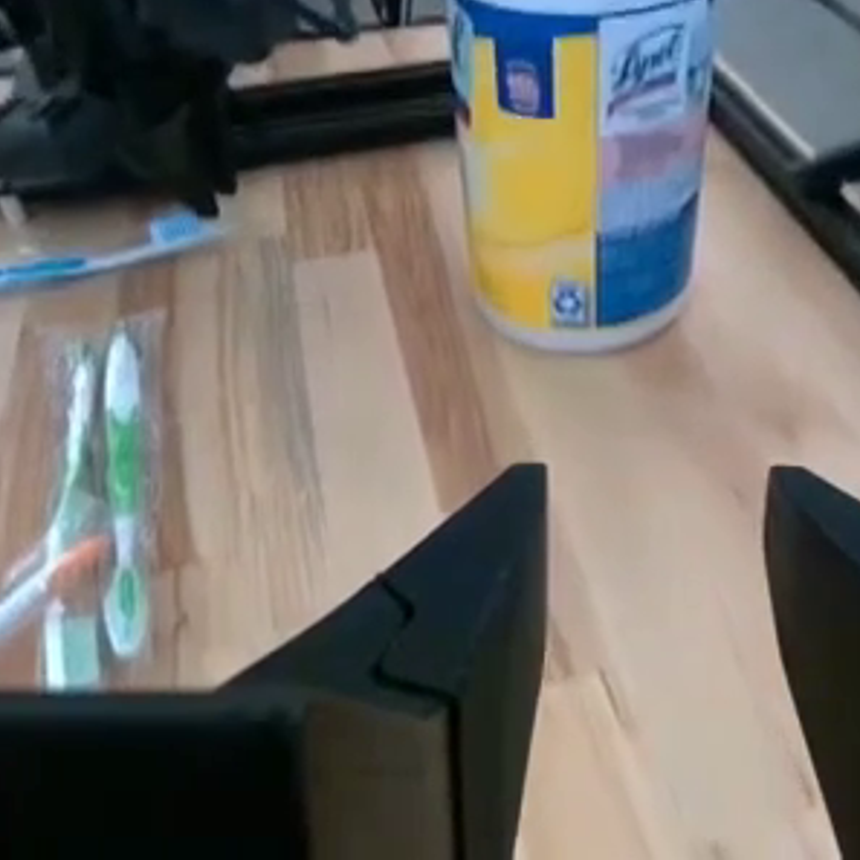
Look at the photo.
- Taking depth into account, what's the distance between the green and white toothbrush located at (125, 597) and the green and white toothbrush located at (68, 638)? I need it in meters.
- ~0.023 m
